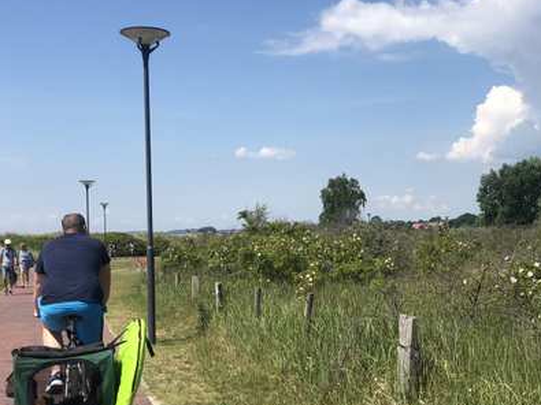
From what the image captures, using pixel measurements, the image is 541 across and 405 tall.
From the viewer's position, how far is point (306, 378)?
8.27 m

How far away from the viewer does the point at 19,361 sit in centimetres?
548

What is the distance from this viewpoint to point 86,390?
17.9ft

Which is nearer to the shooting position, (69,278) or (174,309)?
(69,278)

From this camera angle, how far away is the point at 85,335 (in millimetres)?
6708

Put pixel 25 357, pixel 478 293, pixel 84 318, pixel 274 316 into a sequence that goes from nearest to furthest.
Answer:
pixel 25 357, pixel 84 318, pixel 478 293, pixel 274 316

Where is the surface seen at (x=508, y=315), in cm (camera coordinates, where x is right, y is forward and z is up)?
(249, 799, -118)

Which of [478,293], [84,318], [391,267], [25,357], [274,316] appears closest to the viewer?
[25,357]

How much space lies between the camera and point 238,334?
11439mm

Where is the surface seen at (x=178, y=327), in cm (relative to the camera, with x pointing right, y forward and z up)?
(-174, 1525, -240)

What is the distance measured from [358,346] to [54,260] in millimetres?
3200

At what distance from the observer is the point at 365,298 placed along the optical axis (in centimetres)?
1130

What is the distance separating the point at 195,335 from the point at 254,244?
5027mm

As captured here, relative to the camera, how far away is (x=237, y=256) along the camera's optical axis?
790 inches

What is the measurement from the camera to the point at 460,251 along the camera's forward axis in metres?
15.5

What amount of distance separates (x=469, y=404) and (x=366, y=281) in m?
9.51

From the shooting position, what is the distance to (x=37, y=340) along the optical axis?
1494 cm

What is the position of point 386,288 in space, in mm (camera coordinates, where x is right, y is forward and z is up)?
(1691, 11318, -1245)

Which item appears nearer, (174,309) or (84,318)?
(84,318)

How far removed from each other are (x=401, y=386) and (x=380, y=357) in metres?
1.27

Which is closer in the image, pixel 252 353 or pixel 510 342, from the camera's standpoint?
pixel 510 342

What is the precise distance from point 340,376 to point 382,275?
809 centimetres

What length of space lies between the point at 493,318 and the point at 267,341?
3.25 m
